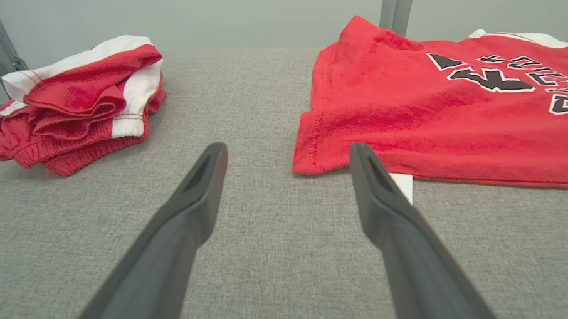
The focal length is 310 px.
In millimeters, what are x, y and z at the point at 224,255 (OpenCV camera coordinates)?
(-36, 58, 190)

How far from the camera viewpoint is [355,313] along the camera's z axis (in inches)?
6.58

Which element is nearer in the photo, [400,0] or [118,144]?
[118,144]

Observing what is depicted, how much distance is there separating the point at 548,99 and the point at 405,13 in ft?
1.695

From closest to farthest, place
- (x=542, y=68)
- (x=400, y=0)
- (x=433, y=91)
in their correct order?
1. (x=433, y=91)
2. (x=542, y=68)
3. (x=400, y=0)

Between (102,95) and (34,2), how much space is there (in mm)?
751

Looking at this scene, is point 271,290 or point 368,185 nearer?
point 368,185

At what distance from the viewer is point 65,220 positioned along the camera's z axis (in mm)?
212

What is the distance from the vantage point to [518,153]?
0.759 ft

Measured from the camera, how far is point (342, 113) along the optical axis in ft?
0.791

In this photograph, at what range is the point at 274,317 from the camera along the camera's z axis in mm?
167

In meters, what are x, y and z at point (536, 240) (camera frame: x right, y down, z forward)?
(0.155, 0.050, 0.188)

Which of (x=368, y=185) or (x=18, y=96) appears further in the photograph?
(x=18, y=96)

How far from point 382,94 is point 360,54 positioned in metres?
0.071

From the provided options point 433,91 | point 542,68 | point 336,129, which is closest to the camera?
point 336,129

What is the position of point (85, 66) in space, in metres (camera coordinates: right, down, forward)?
(-0.162, -0.076, 0.238)

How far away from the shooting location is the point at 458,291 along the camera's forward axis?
63 mm

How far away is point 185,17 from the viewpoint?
71.1 centimetres

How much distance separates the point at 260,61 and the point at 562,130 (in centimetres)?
31.6

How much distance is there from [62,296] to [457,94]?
332mm

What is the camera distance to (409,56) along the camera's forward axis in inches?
13.75

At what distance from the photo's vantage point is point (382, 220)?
8.3cm

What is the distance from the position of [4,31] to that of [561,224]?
3.733ft
